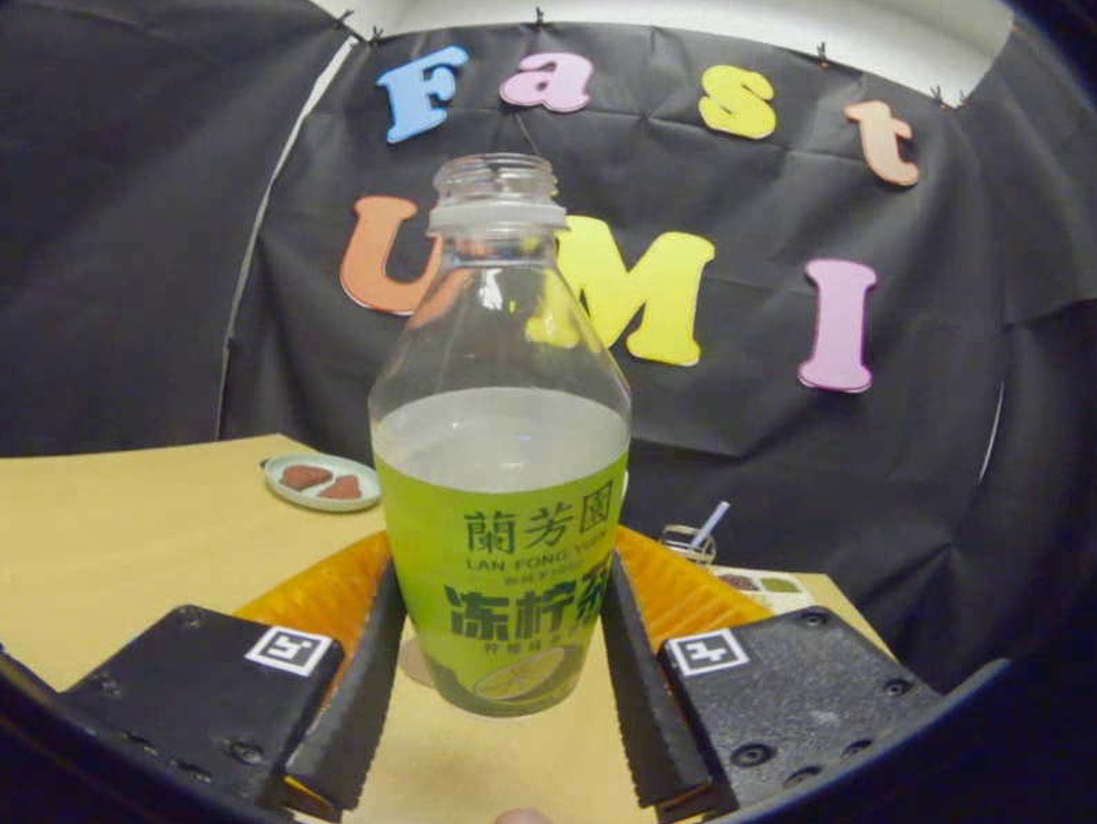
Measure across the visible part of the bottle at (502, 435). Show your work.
Real span ≈ 5.9 cm
Edges: (372, 435), (629, 435)
Span in the image = 629 - 372 = 257 px
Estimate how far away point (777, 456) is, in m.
0.67
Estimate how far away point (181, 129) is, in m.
0.73
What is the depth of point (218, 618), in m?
0.06
